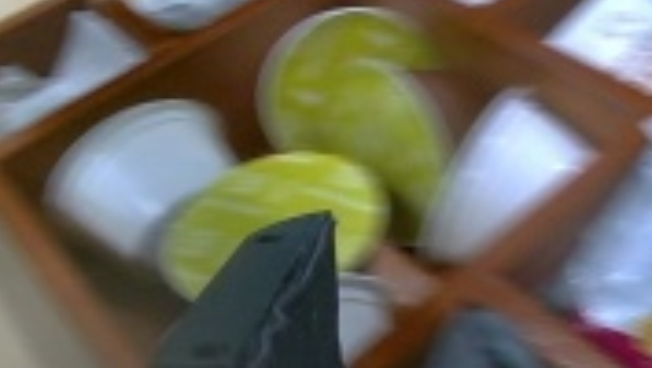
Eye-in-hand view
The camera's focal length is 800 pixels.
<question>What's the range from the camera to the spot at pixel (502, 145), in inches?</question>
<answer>around 7.4 inches</answer>
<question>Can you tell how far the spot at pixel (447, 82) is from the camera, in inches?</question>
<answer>around 8.7 inches</answer>
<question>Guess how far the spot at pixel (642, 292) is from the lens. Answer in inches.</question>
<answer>around 6.2 inches</answer>
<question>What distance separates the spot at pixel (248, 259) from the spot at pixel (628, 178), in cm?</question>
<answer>around 11.2 centimeters</answer>
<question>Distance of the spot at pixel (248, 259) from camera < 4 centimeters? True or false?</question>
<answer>false</answer>
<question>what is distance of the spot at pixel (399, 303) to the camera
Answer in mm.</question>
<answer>around 162 millimeters</answer>
